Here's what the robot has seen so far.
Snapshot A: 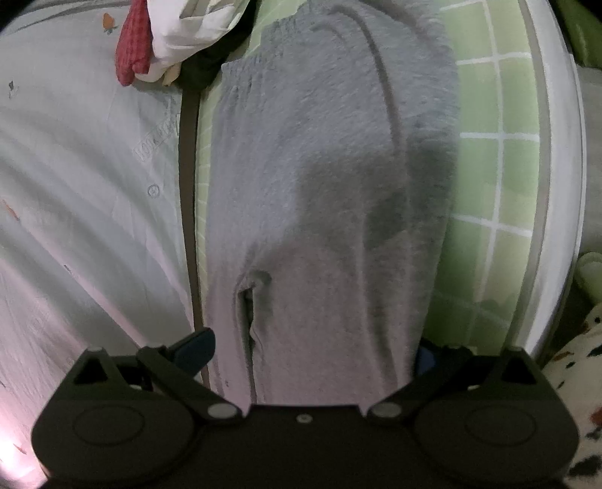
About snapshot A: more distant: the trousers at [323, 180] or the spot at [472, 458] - the trousers at [323, 180]
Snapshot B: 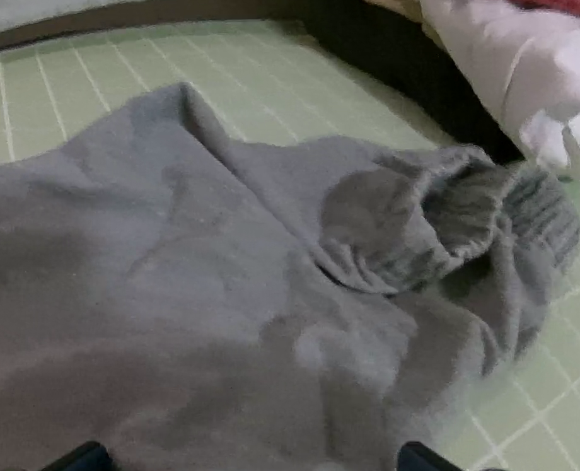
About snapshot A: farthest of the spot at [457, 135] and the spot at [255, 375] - the spot at [255, 375]
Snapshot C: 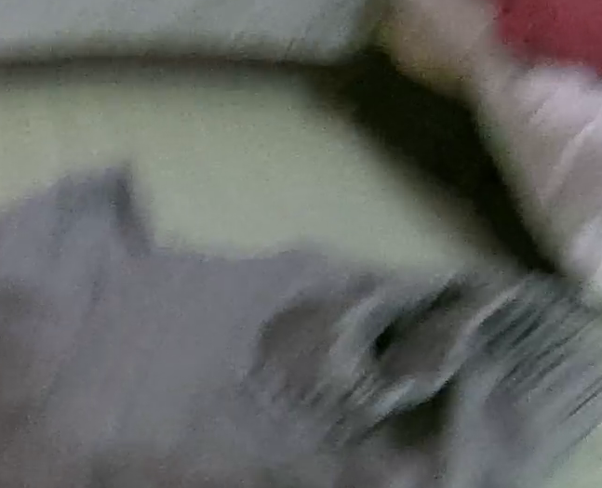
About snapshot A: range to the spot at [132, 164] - 19.0 in
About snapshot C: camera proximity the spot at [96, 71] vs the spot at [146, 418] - the spot at [146, 418]
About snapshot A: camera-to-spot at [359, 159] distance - 6.1 in
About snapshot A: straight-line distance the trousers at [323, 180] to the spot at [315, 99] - 2.5 in
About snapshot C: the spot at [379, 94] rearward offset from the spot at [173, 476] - 13.1 in
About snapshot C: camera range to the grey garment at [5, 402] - 9.5 in
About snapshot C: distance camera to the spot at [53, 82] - 21.6 in
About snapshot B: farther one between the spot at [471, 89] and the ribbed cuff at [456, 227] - the spot at [471, 89]
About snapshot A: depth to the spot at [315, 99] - 7.0 in
